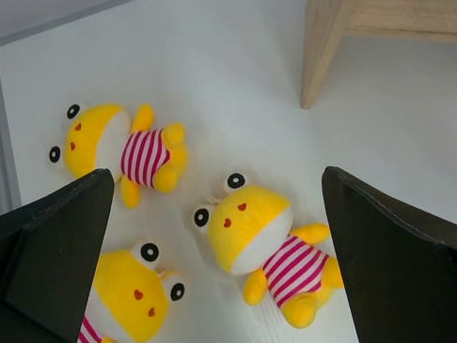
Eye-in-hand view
The image puts the yellow toy at (140, 155) at a depth of 19.8 inches.
Measured against the claw, the yellow toy at (140, 155) lies left.
